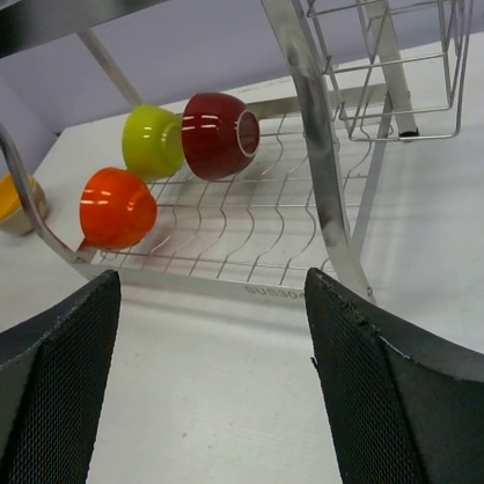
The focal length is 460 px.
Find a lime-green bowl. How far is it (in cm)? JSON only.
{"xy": [153, 141], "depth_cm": 60.2}
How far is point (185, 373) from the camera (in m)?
0.49
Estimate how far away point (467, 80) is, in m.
0.58
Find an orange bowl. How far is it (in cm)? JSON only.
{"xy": [116, 207], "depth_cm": 55.3}
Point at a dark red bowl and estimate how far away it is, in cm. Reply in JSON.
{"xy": [214, 134], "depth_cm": 52.6}
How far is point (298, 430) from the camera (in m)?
0.40
